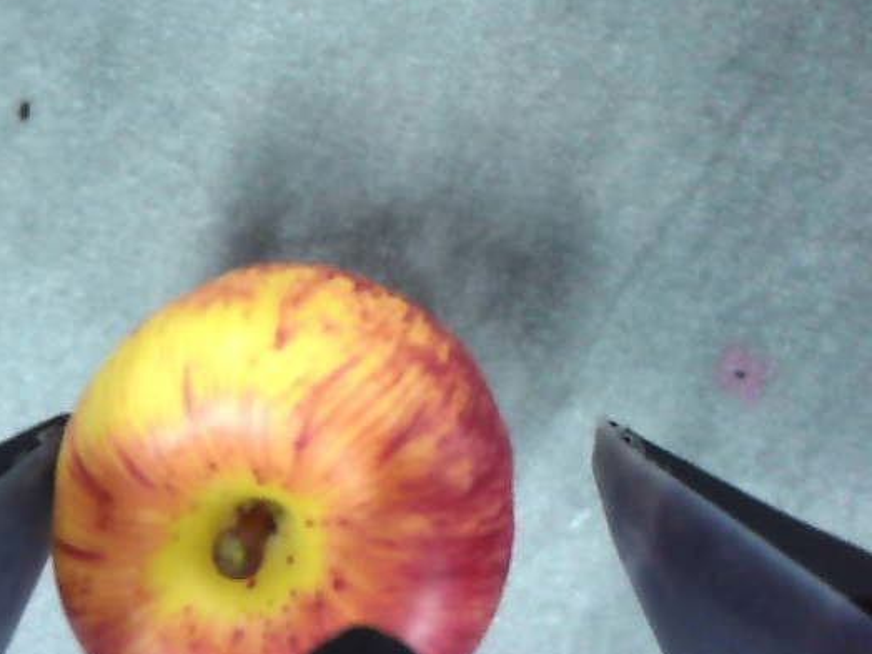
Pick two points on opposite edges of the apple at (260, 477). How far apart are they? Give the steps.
Real span ~ 6.4 cm
Endpoints: (57, 477), (511, 477)
Apparent span = 511 - 57 = 454 px
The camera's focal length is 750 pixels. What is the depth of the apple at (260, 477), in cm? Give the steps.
Distance = focal length * real span / apparent span = 750 * 6.4 / 454 = 10.6 cm
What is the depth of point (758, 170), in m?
0.15
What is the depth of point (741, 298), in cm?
15.6
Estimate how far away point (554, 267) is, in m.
0.16
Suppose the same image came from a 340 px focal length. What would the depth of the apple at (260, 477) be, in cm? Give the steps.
Distance = focal length * real span / apparent span = 340 * 6.4 / 454 = 4.8 cm
